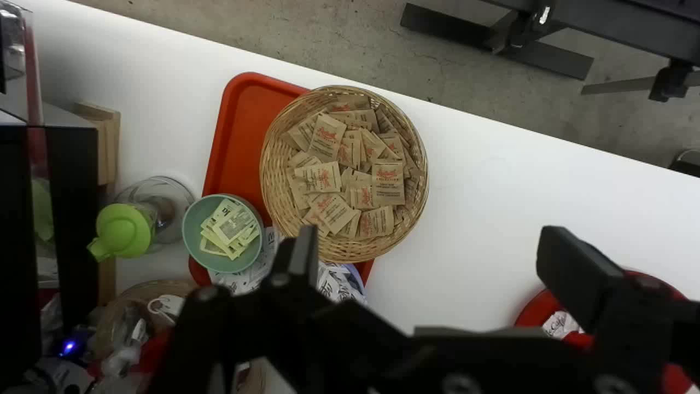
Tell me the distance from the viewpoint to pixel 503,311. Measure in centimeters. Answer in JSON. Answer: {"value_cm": 62}
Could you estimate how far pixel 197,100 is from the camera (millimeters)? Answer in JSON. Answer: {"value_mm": 605}
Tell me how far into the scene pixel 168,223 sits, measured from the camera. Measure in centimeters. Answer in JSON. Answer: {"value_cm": 59}
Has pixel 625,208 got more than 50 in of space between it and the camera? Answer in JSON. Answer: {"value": false}
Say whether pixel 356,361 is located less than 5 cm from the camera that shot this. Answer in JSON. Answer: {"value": false}
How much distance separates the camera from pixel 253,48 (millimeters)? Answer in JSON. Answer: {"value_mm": 1455}
